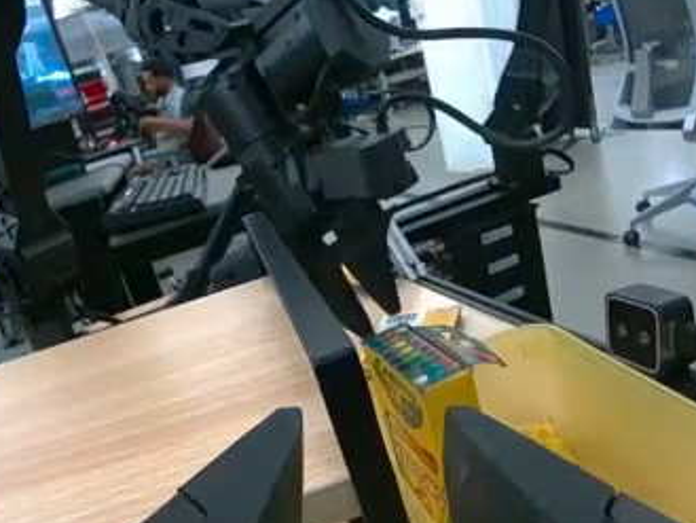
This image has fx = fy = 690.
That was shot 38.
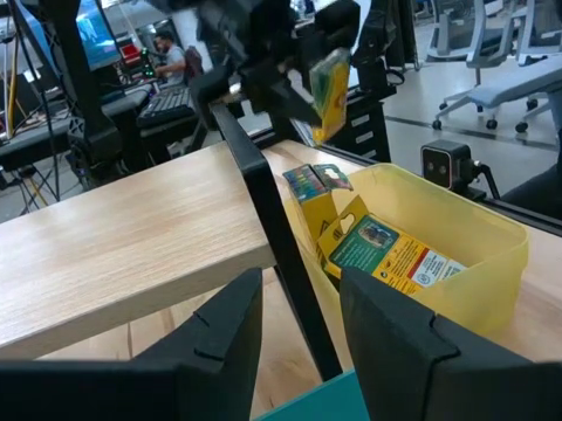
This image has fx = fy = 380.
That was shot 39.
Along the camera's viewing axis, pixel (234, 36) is 36 cm out.
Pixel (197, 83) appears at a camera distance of 36 cm.
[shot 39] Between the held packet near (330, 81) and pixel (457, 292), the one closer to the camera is pixel (457, 292).
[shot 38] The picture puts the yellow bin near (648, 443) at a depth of 31 cm.
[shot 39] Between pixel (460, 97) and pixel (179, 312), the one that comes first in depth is pixel (179, 312).
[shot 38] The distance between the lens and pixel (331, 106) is 45 cm.
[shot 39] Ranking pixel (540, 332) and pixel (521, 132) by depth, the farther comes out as pixel (521, 132).
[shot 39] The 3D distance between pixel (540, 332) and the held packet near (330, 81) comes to 23 cm.
